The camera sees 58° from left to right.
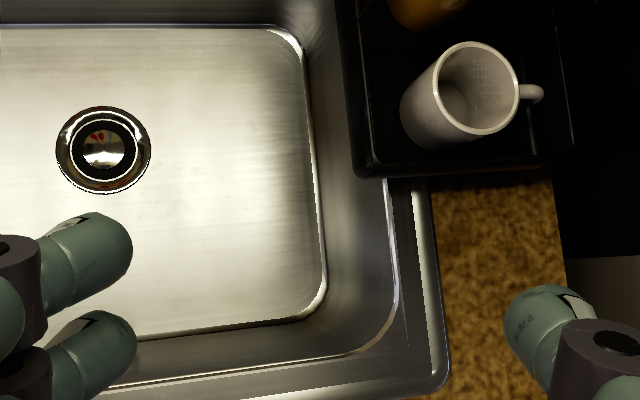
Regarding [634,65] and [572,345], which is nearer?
[572,345]

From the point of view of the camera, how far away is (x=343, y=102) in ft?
1.776

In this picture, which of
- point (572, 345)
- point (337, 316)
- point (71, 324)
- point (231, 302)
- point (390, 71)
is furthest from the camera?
point (231, 302)

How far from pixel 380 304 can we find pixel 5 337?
405mm

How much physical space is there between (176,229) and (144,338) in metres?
0.111

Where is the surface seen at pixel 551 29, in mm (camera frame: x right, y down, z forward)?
(186, -137, 466)

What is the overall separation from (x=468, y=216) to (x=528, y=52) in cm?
15.2

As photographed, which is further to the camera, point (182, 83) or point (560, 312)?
point (182, 83)

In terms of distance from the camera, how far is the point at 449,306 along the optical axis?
1.521 ft

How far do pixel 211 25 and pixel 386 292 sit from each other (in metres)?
0.350

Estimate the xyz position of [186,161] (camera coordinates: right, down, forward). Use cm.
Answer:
(-13.8, -4.0, 60.2)

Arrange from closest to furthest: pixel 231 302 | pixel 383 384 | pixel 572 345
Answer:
pixel 572 345 → pixel 383 384 → pixel 231 302

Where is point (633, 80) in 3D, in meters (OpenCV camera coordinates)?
(0.248, -0.095, 0.460)

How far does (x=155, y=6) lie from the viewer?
0.581 meters

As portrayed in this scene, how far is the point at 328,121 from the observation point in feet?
1.925

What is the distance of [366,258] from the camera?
51.0 cm

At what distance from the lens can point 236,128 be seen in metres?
0.619

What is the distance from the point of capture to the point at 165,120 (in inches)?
23.75

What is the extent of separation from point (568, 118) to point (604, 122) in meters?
0.063

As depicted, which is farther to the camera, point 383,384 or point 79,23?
point 79,23

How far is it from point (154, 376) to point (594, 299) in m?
0.382

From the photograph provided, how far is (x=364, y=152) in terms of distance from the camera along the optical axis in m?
0.422

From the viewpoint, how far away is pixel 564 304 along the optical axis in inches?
4.52
